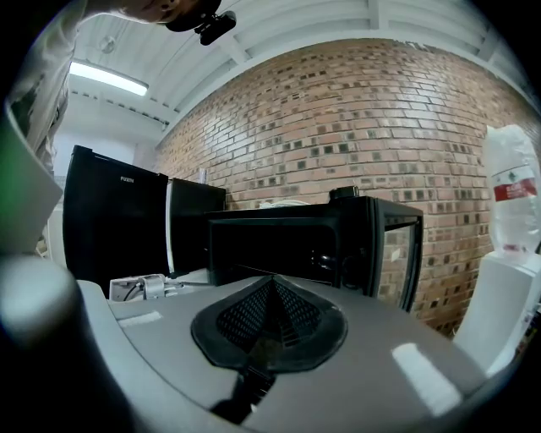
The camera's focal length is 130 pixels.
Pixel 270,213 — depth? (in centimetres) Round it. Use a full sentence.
The distance from the camera to pixel 270,213 is 24cm.
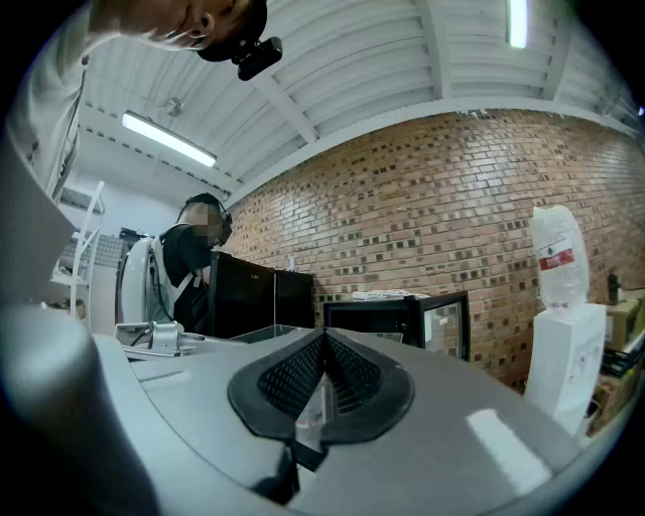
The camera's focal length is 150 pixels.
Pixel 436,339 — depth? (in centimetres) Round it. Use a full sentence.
The distance from the camera to pixel 436,339 is 47cm.
